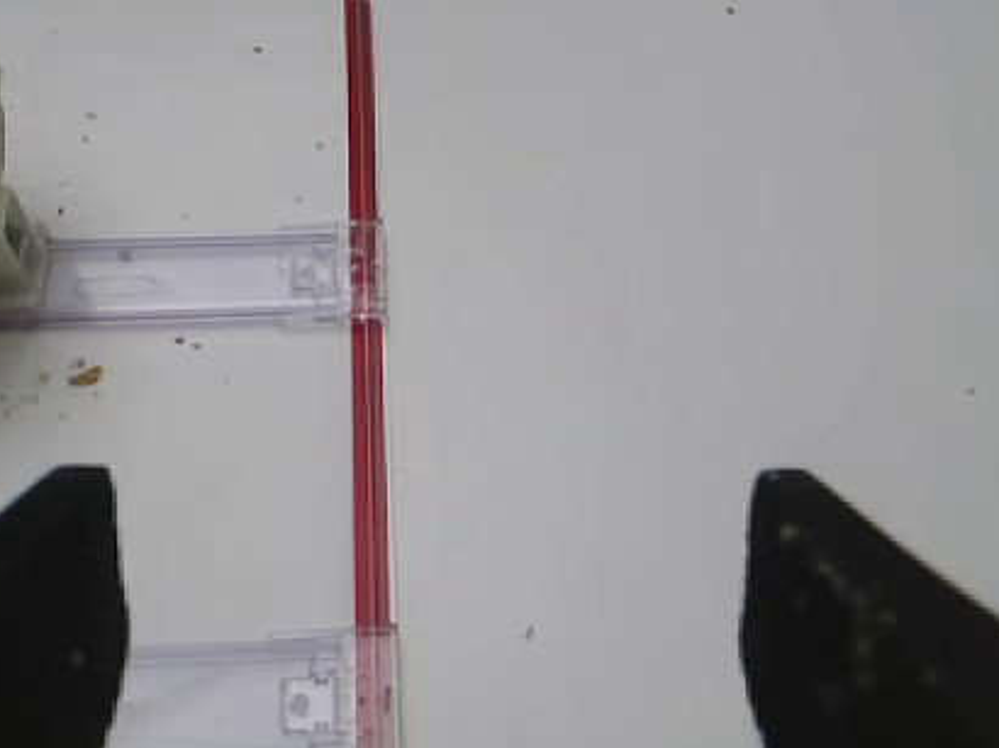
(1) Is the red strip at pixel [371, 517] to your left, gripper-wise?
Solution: yes
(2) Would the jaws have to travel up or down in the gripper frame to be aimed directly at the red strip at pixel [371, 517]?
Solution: down
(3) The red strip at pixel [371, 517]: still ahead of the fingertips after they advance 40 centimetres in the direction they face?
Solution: no
